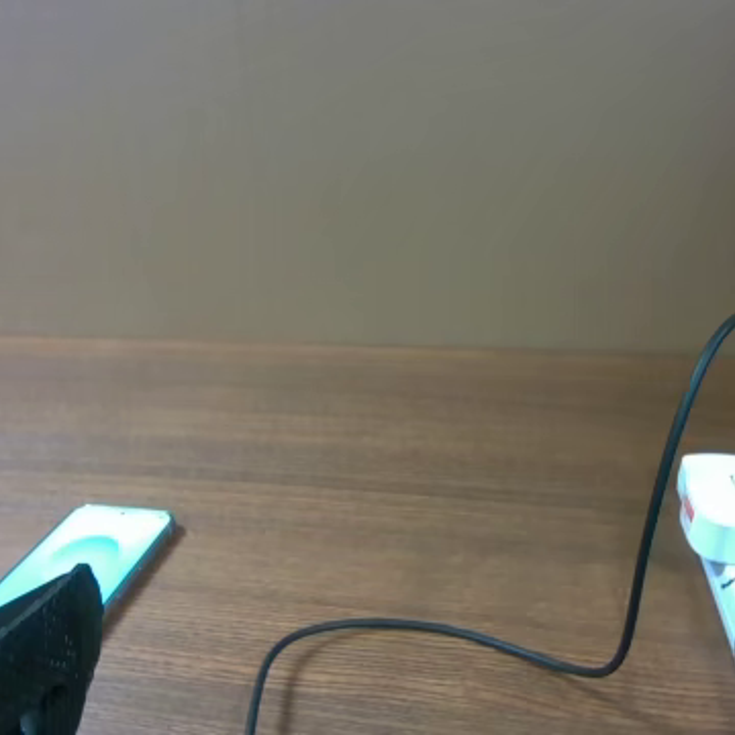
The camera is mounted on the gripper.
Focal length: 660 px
* **the phone near <109, 537> left/right of gripper:** left
* **forward gap from fingertips along the approach axis to the phone near <109, 537>:** 9 in
